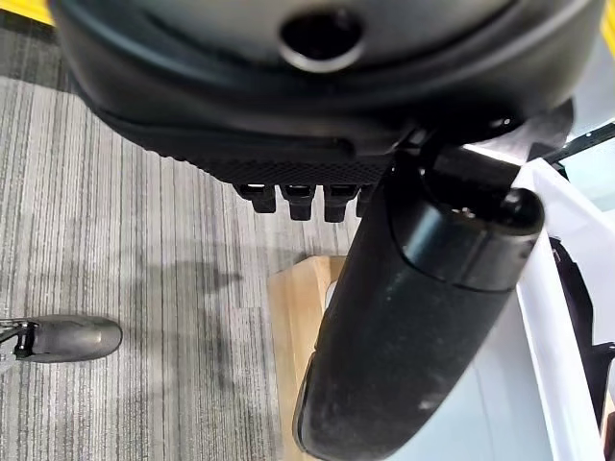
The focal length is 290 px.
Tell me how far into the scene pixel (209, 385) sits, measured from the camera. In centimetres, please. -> 51.8 cm.
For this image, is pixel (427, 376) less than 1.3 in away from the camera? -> No.
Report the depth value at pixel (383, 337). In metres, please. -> 0.071 m.
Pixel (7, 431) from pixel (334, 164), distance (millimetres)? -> 609 mm.
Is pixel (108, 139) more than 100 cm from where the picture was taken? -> No.
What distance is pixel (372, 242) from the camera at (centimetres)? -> 6.8 cm.
